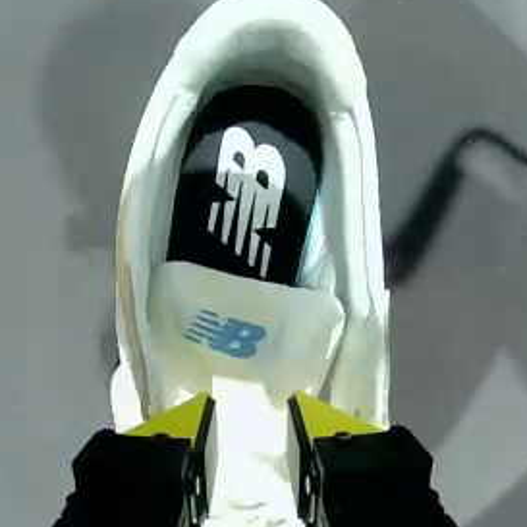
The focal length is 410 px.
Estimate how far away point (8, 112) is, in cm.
19.2
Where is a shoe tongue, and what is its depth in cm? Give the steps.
Position in the image: (219, 325)
Endpoints: (231, 377), (252, 281)
Size in pixels = √((252 − 231)² + (377 − 281)²) = 98 px
Actual size ≈ 3.0 cm
Depth = focal length × actual size / size in pixels = 410 × 3.0 / 98 = 12.6 cm
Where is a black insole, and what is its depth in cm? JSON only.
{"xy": [253, 159], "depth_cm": 16.4}
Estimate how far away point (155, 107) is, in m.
0.116
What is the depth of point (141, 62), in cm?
19.6
